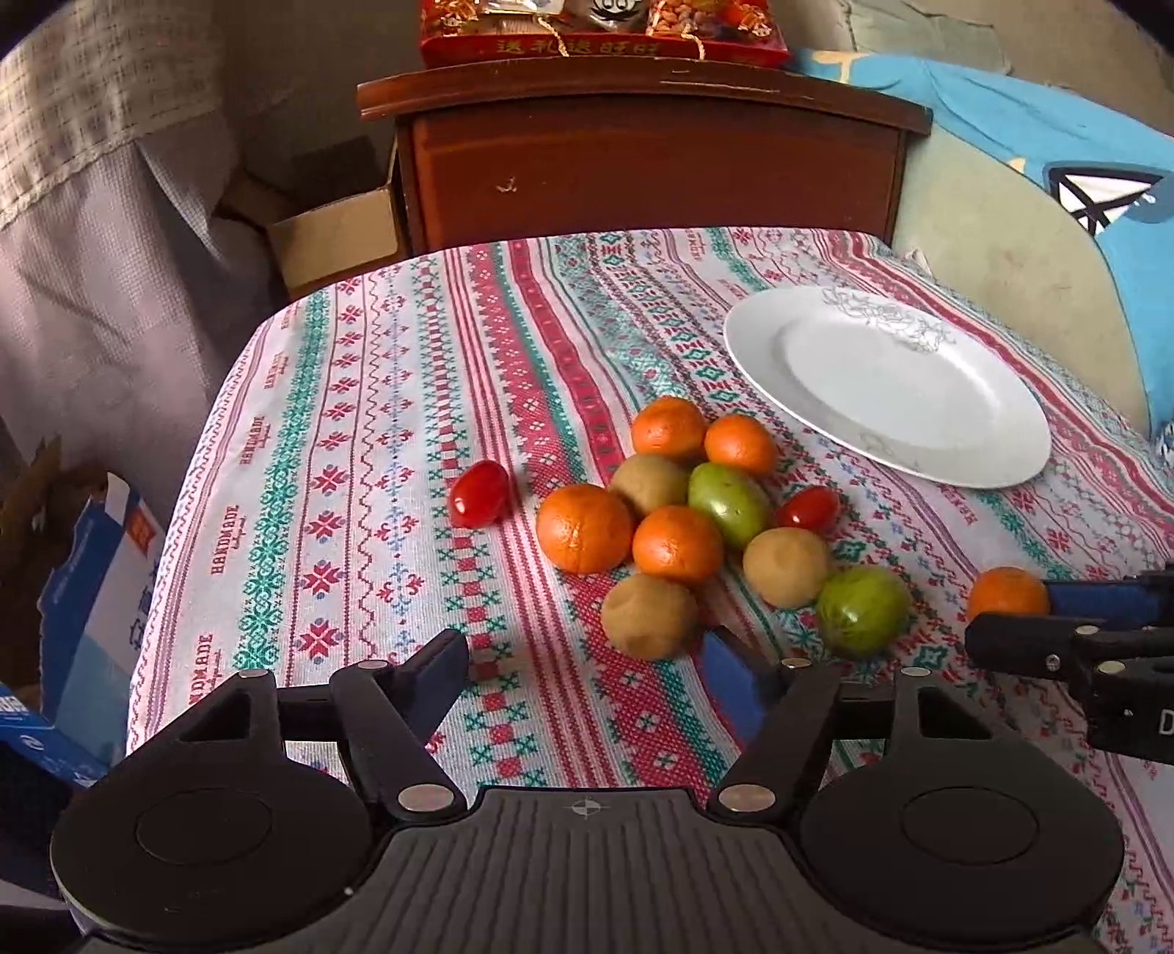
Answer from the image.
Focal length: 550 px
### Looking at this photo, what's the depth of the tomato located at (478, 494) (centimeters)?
20.1 cm.

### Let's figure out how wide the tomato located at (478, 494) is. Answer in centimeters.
2.2 cm.

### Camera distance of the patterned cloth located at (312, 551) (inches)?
7.8 in.

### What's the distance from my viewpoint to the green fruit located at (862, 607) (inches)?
5.9 in.

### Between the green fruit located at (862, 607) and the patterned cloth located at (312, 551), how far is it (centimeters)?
20.0 cm.

